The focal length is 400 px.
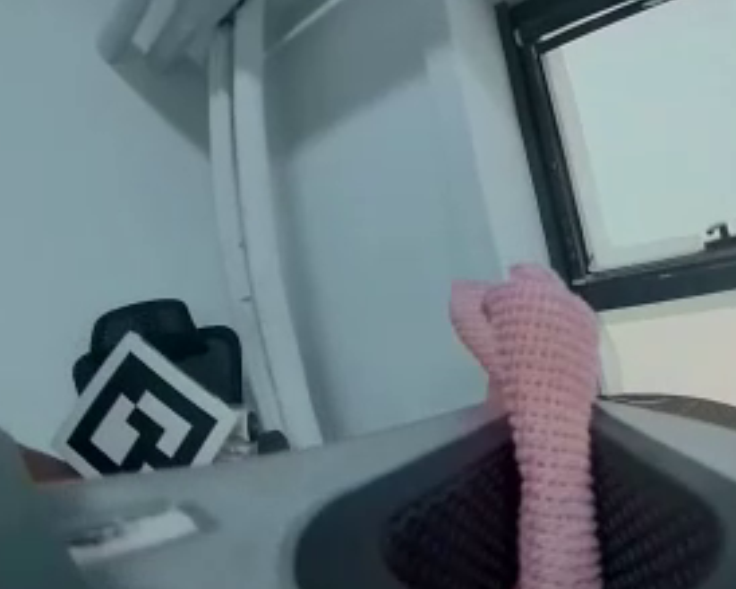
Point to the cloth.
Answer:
(535, 394)

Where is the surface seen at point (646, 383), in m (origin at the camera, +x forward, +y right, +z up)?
(0.965, 0.737, -0.293)

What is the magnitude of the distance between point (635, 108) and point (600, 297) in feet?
1.753

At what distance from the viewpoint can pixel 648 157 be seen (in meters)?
0.820

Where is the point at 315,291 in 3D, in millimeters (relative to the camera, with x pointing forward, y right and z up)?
(1398, -166, 7)

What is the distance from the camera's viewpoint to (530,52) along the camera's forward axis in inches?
36.91

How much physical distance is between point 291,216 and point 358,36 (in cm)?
62.4

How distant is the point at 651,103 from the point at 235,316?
1.350m

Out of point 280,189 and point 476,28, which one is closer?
point 476,28

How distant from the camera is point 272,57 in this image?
4.666ft

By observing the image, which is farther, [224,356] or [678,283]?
[224,356]

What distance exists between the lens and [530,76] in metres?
0.957

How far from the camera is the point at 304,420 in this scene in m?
1.251

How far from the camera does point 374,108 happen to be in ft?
3.469

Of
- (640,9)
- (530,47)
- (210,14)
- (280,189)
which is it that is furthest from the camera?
(280,189)

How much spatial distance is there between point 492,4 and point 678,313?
41.14 inches

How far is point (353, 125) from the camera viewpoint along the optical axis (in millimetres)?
1133

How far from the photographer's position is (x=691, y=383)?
0.861m
